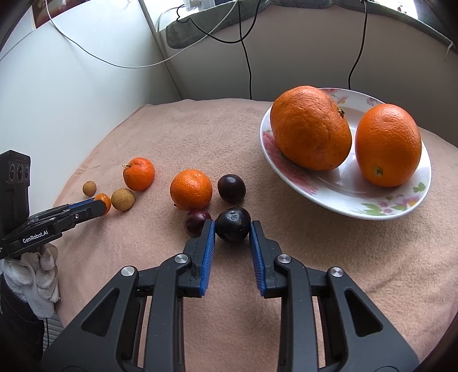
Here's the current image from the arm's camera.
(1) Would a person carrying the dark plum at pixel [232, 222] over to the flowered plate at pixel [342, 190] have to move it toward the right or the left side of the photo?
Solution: Right
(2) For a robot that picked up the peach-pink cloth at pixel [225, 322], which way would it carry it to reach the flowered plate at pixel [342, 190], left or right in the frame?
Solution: Right
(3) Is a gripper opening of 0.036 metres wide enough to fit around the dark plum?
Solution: Yes
